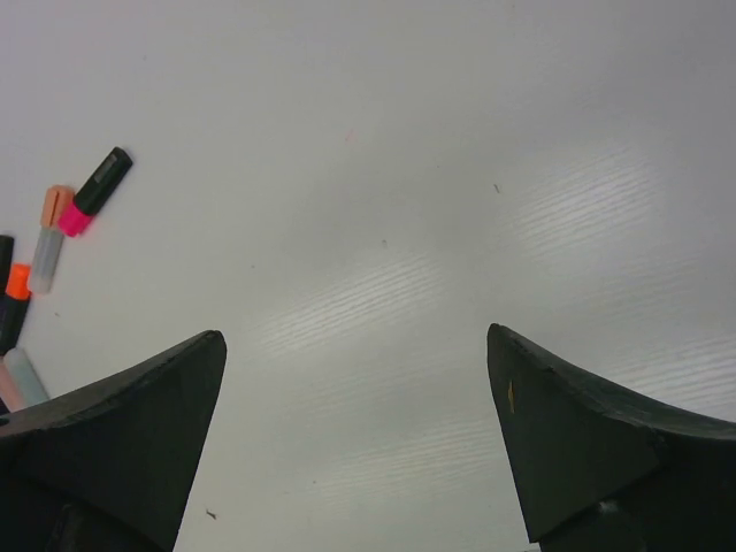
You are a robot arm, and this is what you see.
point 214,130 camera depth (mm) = 409
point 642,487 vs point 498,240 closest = point 642,487
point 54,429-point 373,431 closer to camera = point 54,429
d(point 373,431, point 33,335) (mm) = 403
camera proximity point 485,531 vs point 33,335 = point 485,531
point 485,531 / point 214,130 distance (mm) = 395
